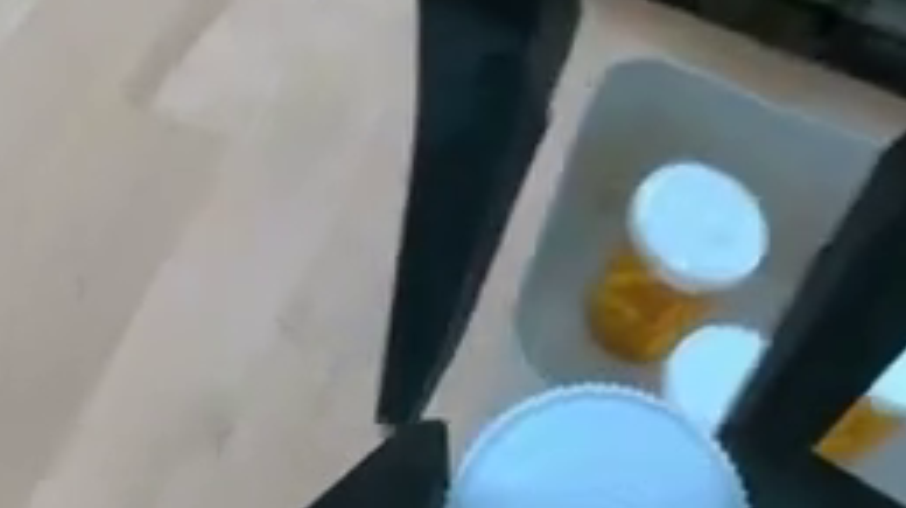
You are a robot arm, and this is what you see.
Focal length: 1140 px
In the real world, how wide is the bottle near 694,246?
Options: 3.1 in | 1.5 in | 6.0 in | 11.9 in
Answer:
1.5 in
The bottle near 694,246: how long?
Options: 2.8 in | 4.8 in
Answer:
2.8 in
